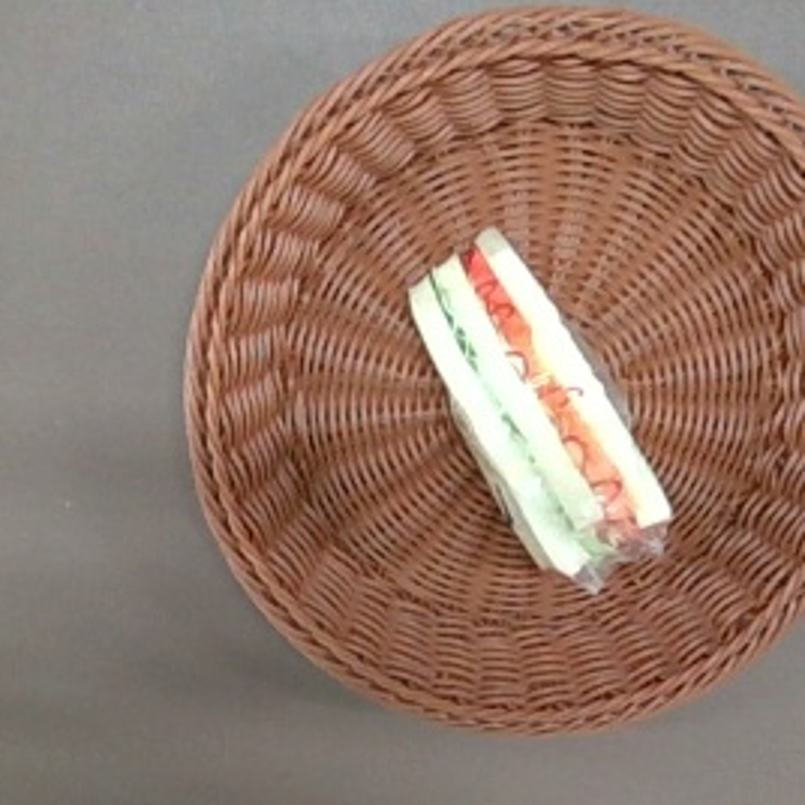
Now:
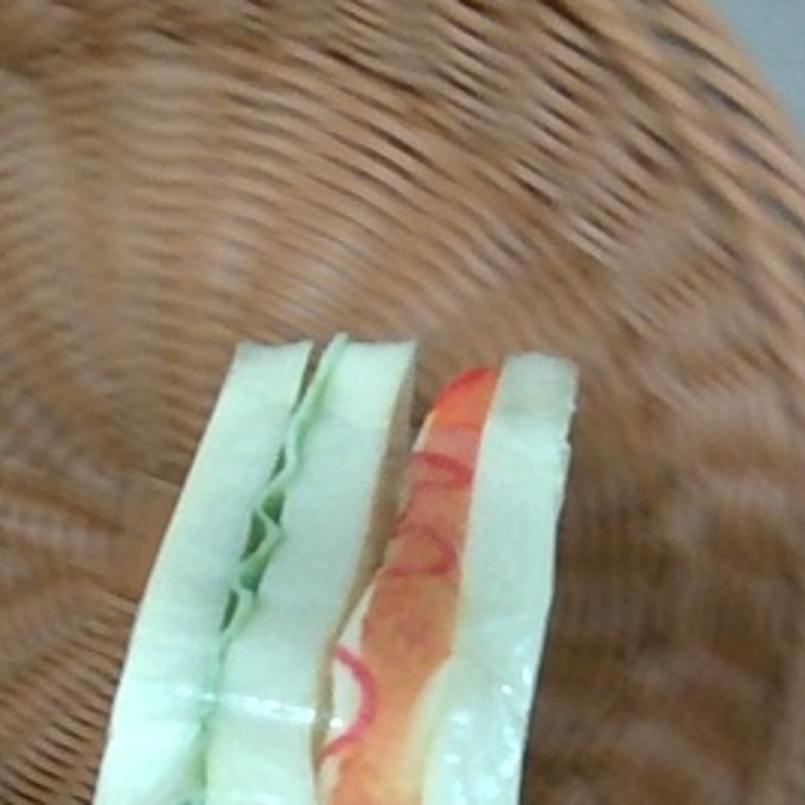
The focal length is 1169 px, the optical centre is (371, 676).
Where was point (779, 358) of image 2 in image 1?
out of view
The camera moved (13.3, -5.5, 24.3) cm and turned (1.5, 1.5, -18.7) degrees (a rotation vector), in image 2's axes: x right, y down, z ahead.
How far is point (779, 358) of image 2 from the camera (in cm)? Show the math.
Match in image 1: out of view, so can't triangulate
Depth ~ 21.0 cm
